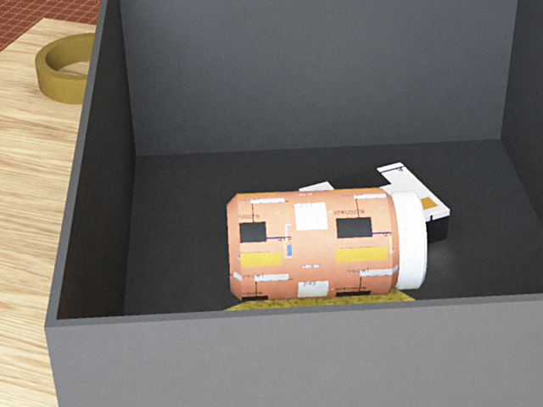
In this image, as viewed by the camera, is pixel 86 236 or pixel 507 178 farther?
pixel 507 178

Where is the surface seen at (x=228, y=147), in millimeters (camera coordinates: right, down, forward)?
(-34, -45, 826)

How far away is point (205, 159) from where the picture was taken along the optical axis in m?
0.82

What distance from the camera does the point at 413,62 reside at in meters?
0.79

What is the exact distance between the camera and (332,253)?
0.57 meters

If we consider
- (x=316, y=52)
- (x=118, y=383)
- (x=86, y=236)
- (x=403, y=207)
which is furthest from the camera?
(x=316, y=52)

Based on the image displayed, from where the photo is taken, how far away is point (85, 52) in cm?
96.6

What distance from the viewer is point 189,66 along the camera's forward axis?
784mm

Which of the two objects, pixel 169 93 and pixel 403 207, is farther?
pixel 169 93

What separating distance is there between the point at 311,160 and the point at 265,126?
4.5cm

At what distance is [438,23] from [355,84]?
3.03 inches

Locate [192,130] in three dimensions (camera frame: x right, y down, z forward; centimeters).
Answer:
(-6.2, -5.7, 81.5)

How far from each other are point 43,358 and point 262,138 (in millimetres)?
270

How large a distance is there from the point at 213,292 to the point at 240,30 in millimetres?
206

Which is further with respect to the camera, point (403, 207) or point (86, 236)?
point (403, 207)

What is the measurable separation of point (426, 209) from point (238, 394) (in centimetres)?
31.5

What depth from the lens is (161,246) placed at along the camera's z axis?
2.383 feet

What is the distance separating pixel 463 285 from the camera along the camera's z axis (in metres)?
0.69

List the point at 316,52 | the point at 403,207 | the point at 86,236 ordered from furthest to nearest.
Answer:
the point at 316,52, the point at 403,207, the point at 86,236

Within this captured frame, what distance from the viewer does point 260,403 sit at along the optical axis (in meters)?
0.43

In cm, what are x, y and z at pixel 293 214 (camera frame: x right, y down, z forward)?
(1.2, 0.6, 57.6)

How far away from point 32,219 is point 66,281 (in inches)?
13.14

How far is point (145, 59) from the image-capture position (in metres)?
0.78
